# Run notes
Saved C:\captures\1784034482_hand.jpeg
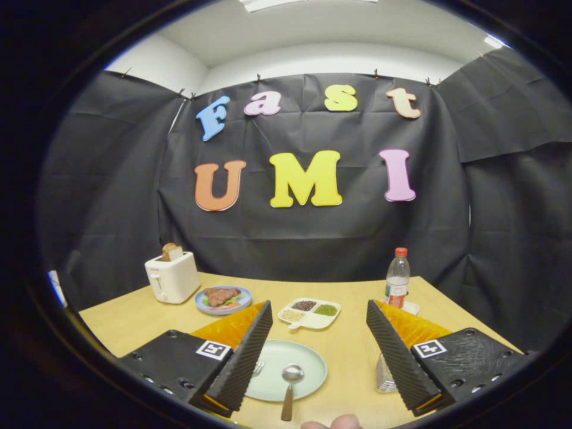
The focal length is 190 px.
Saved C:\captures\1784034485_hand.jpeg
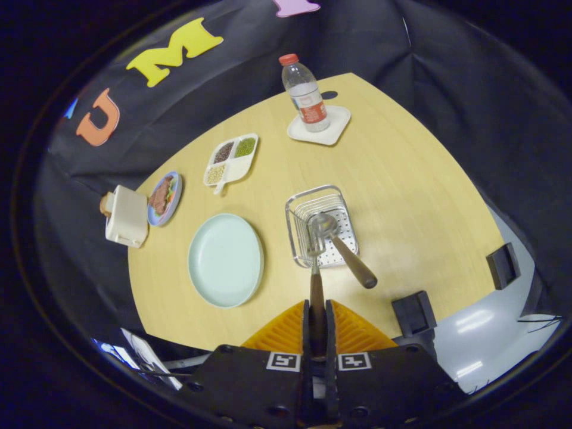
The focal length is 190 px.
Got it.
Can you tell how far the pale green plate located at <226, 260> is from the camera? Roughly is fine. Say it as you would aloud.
Thirty-seven centimetres.
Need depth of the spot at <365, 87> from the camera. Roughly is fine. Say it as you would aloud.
Forty-one centimetres.
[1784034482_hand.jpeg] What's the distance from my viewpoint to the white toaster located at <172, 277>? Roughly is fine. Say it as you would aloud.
Fifty centimetres.
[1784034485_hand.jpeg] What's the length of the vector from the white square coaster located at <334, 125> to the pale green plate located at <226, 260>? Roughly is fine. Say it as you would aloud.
Forty centimetres.
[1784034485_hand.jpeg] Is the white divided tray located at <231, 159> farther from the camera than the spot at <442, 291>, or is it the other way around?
The white divided tray located at <231, 159>.
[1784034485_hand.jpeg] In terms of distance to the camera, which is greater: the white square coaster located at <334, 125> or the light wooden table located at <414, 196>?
The white square coaster.
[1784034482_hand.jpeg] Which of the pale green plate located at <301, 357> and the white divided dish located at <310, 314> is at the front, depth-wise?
The pale green plate.
